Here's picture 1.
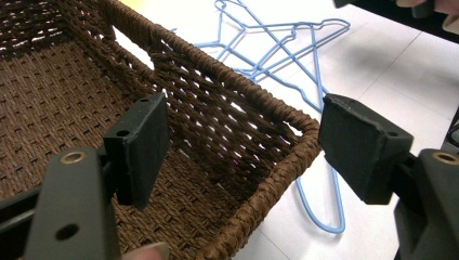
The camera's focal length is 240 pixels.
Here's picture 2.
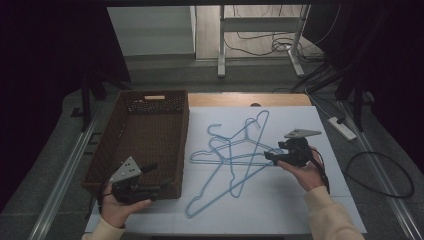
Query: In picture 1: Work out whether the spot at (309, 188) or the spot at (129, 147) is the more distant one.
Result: the spot at (309, 188)
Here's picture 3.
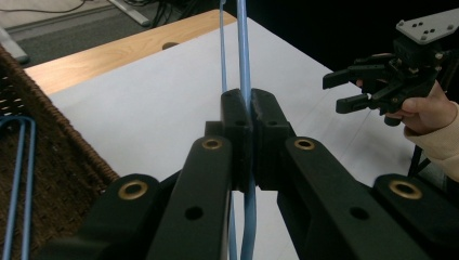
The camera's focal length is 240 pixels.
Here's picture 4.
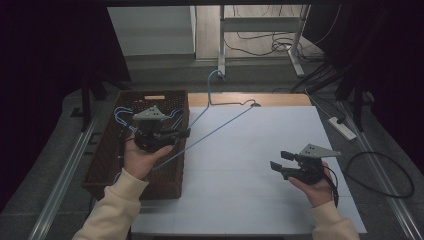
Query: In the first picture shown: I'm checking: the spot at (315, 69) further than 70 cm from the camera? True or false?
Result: false
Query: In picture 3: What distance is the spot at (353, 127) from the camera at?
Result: 45.9 cm
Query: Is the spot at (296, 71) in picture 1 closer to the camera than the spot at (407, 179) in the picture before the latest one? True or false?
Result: false
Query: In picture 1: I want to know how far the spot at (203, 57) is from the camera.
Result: 15.3 cm
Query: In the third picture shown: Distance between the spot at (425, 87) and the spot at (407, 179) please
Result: 32.4 cm
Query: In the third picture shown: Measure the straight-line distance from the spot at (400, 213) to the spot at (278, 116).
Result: 5.0 cm
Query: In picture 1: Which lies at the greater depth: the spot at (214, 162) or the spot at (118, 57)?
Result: the spot at (118, 57)
